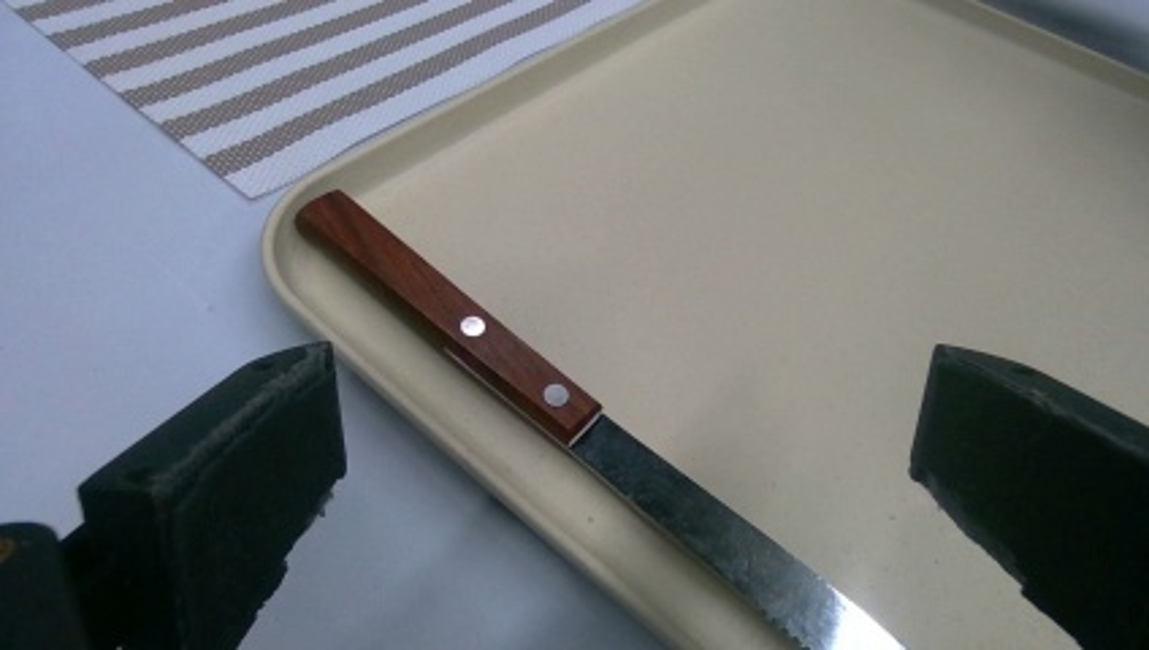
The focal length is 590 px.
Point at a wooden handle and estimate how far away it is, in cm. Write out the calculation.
Location: (456, 326)
Edges: (428, 336), (465, 292)
Size in the image = sqrt((465 - 428)^2 + (336 - 292)^2) = 57 px
Actual size ≈ 1.4 cm
Distance = focal length * actual size / size in the image = 590 * 1.4 / 57 = 14.5 cm
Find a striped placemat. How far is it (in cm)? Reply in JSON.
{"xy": [264, 79], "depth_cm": 21.2}
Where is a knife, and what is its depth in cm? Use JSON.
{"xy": [776, 583], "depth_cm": 12.6}
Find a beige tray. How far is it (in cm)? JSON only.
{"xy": [770, 199], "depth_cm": 21.2}
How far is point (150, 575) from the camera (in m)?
0.054
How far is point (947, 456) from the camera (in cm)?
8.3
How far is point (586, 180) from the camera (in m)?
0.202
